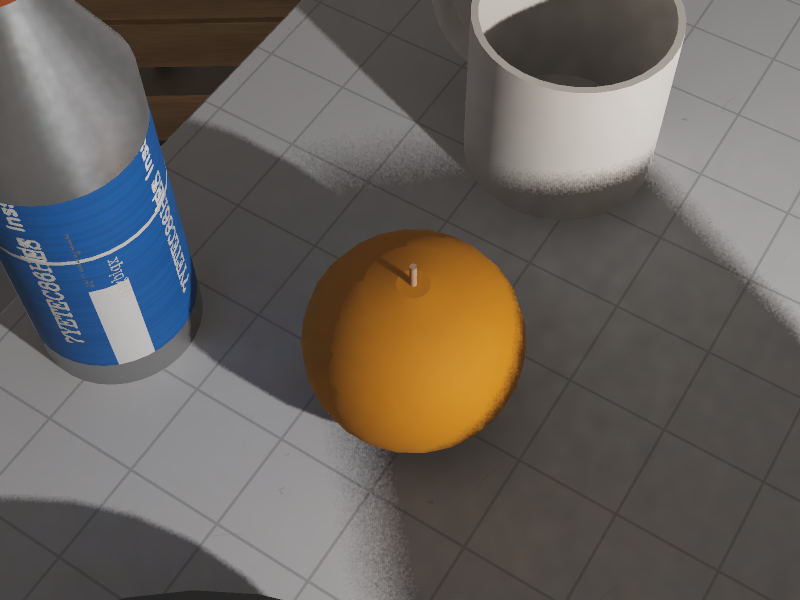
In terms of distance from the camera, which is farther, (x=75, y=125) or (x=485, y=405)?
(x=485, y=405)

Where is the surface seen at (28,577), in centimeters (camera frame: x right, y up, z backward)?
(-13.2, -9.9, -42.1)

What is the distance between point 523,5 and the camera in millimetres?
503

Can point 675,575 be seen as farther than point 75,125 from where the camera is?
Yes

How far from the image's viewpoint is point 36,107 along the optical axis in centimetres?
34.2

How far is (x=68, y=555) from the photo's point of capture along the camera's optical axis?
42.5 centimetres

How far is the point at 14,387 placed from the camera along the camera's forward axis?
46.2 centimetres

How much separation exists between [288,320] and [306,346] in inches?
2.54

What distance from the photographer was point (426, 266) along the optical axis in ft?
1.317

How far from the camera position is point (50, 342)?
1.468ft

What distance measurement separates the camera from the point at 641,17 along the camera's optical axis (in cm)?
49.3

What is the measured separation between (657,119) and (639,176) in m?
0.033

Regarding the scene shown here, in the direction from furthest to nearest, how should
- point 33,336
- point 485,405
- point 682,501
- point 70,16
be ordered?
point 33,336 → point 682,501 → point 485,405 → point 70,16

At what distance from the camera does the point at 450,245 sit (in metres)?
0.413

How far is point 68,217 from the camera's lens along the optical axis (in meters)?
0.373

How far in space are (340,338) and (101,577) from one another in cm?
12.4

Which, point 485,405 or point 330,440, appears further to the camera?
point 330,440

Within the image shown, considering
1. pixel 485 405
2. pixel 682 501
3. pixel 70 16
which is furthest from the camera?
pixel 682 501

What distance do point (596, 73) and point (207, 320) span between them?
0.685 feet

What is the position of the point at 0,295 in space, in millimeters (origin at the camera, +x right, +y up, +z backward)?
(-508, 6, -1503)

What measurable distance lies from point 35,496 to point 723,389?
0.264 meters

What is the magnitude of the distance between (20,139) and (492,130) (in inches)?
7.88

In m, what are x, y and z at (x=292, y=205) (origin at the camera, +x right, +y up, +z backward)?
(-0.046, 0.041, -0.509)
